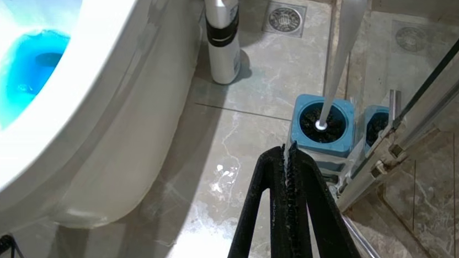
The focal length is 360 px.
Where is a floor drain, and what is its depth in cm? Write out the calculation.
Position in the image: (410, 36)
Endpoints: (395, 39), (426, 39)
Apparent span = 426 - 395 = 31 px
Actual span ≈ 7.7 cm
Distance from the camera = focal length × actual span / apparent span = 360 × 7.7 / 31 = 89.4 cm
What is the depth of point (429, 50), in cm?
85.5
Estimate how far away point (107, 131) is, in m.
0.444
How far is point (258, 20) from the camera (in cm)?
89.0
